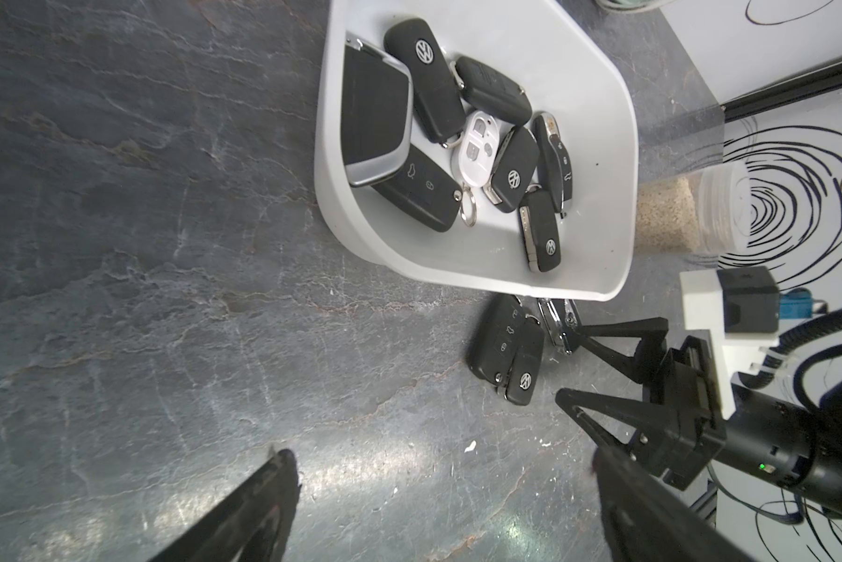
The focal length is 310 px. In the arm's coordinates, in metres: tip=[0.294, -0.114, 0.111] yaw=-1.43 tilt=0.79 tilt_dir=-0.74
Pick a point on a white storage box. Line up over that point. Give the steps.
White storage box: pixel (522, 36)
Going straight down, the gripper lands at: (332, 378)
Offset right in the picture: about 0.109 m
Offset up in the picture: about 0.203 m
Picture right, in the arm's axes = (cos(yaw), sin(yaw)) = (cos(-1.43), sin(-1.43)) = (0.140, -0.990)
Picture up, in the arm's axes = (-sin(yaw), cos(yaw)) = (0.990, 0.140)
Move = offset right * picture right + offset up * picture up = 0.109 * (0.140, -0.990) + 0.203 * (0.990, 0.140) = (0.216, -0.079) m
Goal = tip + move = (0.294, -0.114) + (0.216, -0.079) = (0.510, -0.193) m
Length of the move = sqrt(0.216^2 + (-0.079)^2) = 0.230 m
Lined up already (within 0.02 m)? 0.230 >= 0.02, so no
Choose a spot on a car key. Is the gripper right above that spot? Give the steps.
Car key: pixel (491, 90)
Going straight down, the gripper lands at: (332, 378)
Offset right in the picture: about 0.099 m
Offset up in the picture: about 0.175 m
Picture right, in the arm's axes = (cos(yaw), sin(yaw)) = (cos(-1.43), sin(-1.43)) = (0.140, -0.990)
Picture up, in the arm's axes = (-sin(yaw), cos(yaw)) = (0.990, 0.140)
Move = offset right * picture right + offset up * picture up = 0.099 * (0.140, -0.990) + 0.175 * (0.990, 0.140) = (0.187, -0.074) m
Goal = tip + move = (0.294, -0.114) + (0.187, -0.074) = (0.481, -0.188) m
Length of the move = sqrt(0.187^2 + (-0.074)^2) = 0.201 m
Lined up (within 0.02 m)? 0.201 >= 0.02, so no
